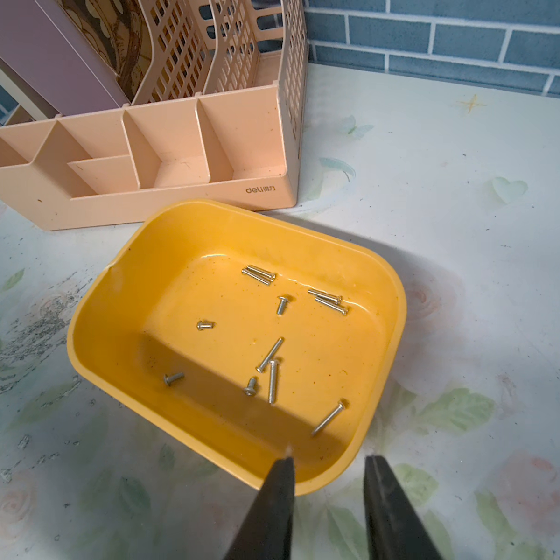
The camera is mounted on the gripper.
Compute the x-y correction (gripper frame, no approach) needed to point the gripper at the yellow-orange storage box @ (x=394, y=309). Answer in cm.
Right: 5.2 centimetres, down: 2.7 centimetres.
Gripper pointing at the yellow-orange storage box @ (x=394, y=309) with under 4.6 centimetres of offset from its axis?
No.
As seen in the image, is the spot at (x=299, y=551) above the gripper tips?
No.
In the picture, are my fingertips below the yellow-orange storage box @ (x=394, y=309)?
Yes.
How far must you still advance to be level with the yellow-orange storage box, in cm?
13.7 centimetres.
